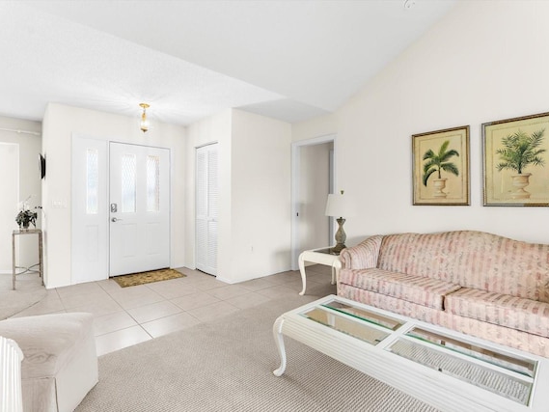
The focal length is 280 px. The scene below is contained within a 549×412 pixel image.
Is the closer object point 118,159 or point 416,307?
point 416,307

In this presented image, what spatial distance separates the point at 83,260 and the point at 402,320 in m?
4.25

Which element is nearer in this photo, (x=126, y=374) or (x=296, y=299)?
(x=126, y=374)

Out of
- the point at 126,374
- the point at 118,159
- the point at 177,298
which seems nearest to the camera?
the point at 126,374

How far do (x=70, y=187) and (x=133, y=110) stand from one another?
1.41 m

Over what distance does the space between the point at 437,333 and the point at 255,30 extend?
2868 mm

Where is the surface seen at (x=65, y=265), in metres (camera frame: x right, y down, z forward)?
(-2.92, 0.83, 3.93)

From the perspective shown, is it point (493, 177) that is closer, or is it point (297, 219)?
point (493, 177)

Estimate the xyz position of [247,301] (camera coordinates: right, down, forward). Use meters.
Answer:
(-0.32, 1.14, 3.36)

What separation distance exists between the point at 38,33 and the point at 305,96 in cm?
269

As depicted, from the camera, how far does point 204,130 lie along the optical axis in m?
4.64

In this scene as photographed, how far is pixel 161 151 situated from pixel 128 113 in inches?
30.6

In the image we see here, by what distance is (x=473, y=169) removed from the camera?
9.50ft

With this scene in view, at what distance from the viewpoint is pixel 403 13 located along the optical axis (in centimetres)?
289

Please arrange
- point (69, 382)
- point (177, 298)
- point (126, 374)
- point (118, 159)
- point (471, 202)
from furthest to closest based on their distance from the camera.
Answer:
point (118, 159) > point (177, 298) > point (471, 202) > point (126, 374) > point (69, 382)

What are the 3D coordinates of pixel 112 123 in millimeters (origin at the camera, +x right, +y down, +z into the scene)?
(-2490, -1274, 4330)

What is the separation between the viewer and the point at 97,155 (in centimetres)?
425

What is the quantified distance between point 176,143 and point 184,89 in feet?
5.73

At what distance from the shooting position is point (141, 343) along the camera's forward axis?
7.82 ft

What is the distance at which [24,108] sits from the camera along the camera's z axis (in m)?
4.03

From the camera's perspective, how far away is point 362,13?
278 cm

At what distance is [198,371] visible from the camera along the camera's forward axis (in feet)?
6.48

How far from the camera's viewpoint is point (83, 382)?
1672 mm
